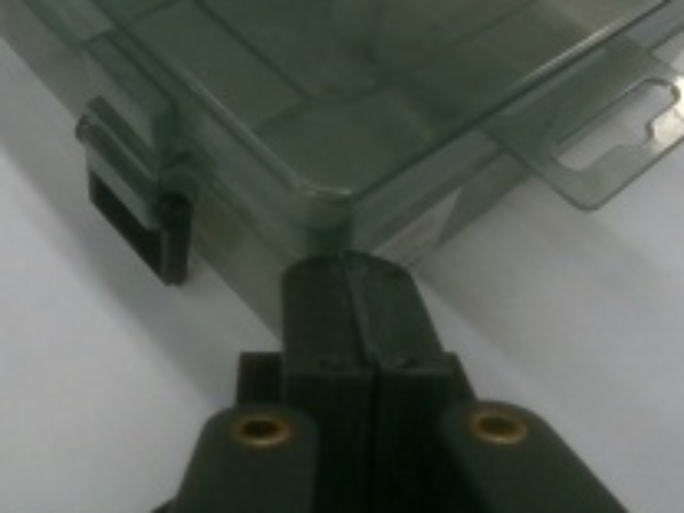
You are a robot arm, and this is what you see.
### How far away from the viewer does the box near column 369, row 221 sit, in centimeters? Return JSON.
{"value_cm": 9.6}

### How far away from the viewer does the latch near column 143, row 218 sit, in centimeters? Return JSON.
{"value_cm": 12.7}

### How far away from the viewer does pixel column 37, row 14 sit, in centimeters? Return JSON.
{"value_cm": 14.1}

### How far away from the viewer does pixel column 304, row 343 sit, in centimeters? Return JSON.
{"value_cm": 8.2}

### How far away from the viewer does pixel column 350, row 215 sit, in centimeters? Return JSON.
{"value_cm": 10.7}

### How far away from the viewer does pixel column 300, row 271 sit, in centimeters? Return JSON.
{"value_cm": 9.6}

